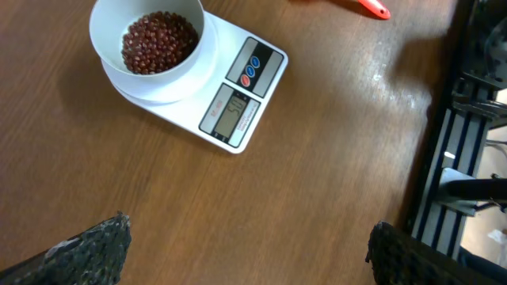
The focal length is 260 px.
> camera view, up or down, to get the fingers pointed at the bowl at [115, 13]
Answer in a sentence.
Pointing the TCP at the bowl means moving it in the image up.
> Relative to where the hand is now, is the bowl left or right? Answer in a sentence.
For alignment with the bowl, the direction of travel is left.
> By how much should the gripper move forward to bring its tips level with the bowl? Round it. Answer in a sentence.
In the gripper's forward direction, the gap from the tips to the bowl measures 25 centimetres.
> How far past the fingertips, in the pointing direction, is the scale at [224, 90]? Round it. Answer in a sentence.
The gripper's remaining advance to be level with the scale is 25 centimetres.
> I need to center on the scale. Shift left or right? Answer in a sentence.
Relative to my fingers, the scale is on my left.
